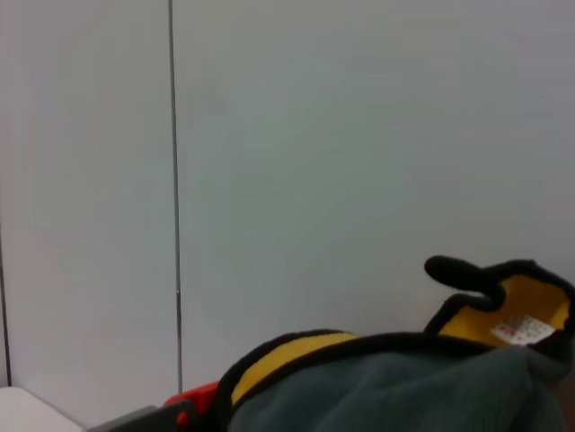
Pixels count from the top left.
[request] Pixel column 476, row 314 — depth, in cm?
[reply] 35.1
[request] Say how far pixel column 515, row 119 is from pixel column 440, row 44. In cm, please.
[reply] 7.1
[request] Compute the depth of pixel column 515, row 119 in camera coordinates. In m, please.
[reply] 0.345
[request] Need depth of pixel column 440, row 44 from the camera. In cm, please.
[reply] 36.6
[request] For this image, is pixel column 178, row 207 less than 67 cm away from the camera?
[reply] yes
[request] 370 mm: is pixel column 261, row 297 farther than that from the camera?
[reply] yes
